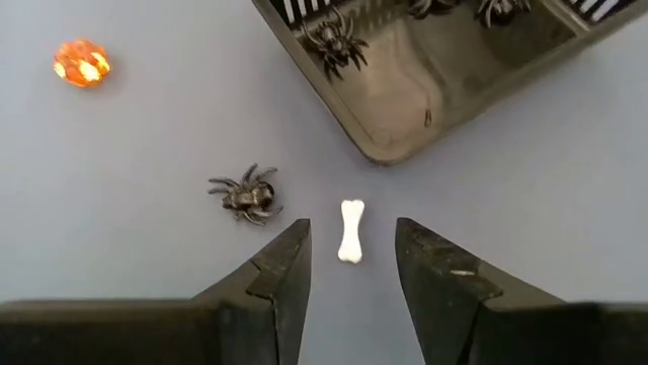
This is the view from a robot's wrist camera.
**A person faces the camera. To push the white bone toward the dark spider at [248, 199], which way should they slide it, their left or right?**
Right.

**Which way do you tap the dark spider at [248, 199], left or right in this view, to open the gap between it and the black spider at [493, 16]?**
Left.

**If my eyes are on the white bone and I'm where the camera is, should I glance left or right to spot the black spider at [493, 16]?**
Right.

